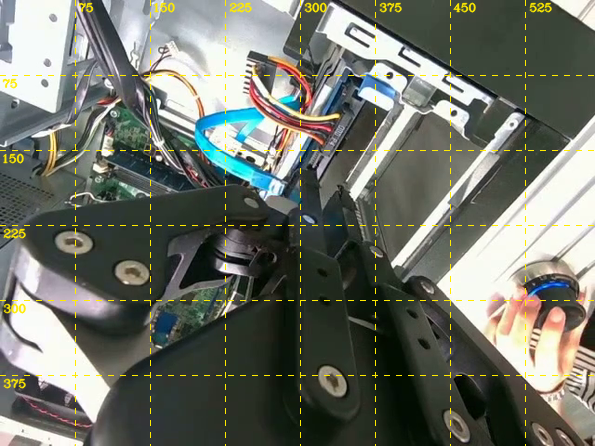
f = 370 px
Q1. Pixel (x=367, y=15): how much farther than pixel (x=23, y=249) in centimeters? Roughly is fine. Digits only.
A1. 8

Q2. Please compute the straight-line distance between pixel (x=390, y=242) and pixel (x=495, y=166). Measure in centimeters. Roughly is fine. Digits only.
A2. 12

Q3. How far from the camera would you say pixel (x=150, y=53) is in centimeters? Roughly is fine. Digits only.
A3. 31

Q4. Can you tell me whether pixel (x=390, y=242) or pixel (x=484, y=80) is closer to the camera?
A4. pixel (x=484, y=80)

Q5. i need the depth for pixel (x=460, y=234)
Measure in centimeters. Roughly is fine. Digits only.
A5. 19

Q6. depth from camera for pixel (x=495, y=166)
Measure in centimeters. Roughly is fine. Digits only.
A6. 17

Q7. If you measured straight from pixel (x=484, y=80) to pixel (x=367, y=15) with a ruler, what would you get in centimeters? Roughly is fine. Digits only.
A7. 5

